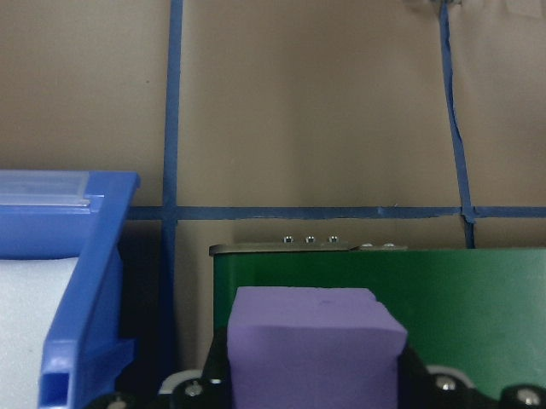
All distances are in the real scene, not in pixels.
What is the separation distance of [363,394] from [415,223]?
0.693 ft

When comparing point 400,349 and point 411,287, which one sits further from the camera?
point 411,287

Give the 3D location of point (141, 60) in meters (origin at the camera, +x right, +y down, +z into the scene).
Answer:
(-0.109, -0.116, 0.317)

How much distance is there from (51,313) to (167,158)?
13.1 cm

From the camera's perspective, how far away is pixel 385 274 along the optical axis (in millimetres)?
233

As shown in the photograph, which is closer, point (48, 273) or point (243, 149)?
point (48, 273)

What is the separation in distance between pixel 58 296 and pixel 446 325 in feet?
0.758

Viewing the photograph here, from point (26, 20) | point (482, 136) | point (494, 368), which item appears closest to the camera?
point (494, 368)

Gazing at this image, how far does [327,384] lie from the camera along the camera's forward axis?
134mm

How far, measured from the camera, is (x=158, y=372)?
26.5 centimetres

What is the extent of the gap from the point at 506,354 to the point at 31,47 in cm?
39.6

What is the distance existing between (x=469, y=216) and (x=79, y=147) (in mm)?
315

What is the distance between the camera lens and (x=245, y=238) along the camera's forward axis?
0.972 ft

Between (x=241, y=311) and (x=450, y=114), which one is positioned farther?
(x=450, y=114)

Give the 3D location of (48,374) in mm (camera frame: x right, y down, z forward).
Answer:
(-77, 58, 134)

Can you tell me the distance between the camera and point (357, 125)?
1.097 ft

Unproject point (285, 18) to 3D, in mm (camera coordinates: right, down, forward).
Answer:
(8, -165, 348)

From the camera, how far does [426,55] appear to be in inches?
14.31

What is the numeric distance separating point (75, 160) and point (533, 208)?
37.7cm

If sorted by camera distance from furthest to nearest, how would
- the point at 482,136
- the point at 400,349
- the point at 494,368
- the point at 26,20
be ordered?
the point at 482,136 → the point at 26,20 → the point at 494,368 → the point at 400,349

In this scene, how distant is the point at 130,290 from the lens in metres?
0.275

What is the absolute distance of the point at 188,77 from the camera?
320 millimetres

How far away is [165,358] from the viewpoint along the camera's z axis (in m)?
0.267
